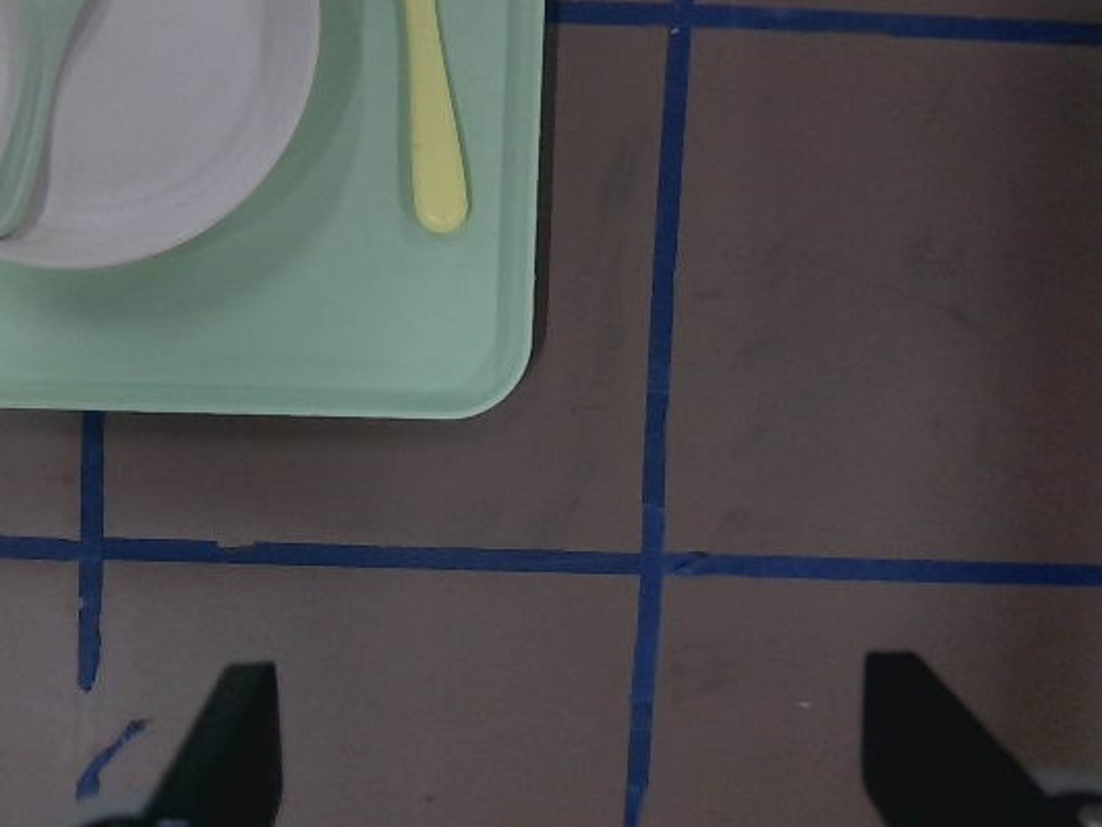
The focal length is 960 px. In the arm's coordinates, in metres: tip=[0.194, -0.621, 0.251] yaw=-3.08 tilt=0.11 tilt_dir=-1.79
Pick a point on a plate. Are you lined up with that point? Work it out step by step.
Plate: pixel (187, 79)
Where the gripper would land: (508, 467)
Error right in the image ≈ -0.131 m
Error up in the image ≈ 0.167 m
Image right, in the arm's axes = (cos(yaw), sin(yaw)) = (cos(-3.08), sin(-3.08)) = (-0.998, -0.062)
Image up, in the arm's axes = (-sin(yaw), cos(yaw)) = (0.062, -0.998)
Move = error right * image right + error up * image up = -0.131 * (-0.998, -0.062) + 0.167 * (0.062, -0.998) = (0.141, -0.159) m
Goal = tip + move = (0.194, -0.621) + (0.141, -0.159) = (0.335, -0.780) m
Distance to move = sqrt(0.141^2 + (-0.159)^2) = 0.213 m
Lined up (within 0.02 m)? 0.213 >= 0.02, so no
